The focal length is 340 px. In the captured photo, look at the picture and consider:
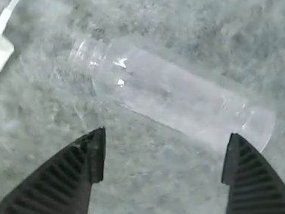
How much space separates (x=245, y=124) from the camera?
8.90 inches

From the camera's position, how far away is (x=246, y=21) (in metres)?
0.204

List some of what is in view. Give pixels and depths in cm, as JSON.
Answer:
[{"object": "uncapped bottle", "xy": [171, 97], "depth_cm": 21.3}]

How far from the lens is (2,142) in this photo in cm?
20.8

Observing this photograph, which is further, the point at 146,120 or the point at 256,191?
the point at 146,120

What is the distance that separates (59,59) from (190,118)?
0.090 m

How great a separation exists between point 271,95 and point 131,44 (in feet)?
0.323

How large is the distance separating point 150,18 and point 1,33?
0.084m

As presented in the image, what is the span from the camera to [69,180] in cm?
10.6

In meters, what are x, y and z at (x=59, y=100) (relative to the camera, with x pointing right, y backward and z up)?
(-0.050, -0.204, 0.004)

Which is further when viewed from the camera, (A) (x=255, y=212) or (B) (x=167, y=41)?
(B) (x=167, y=41)

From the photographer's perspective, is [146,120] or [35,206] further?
[146,120]

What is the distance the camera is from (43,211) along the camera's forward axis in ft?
0.303

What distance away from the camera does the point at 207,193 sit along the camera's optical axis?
24.0 cm

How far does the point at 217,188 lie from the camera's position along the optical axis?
0.240 m

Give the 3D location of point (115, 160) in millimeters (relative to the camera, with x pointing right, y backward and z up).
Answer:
(-18, -223, -35)

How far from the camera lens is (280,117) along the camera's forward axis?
0.748ft
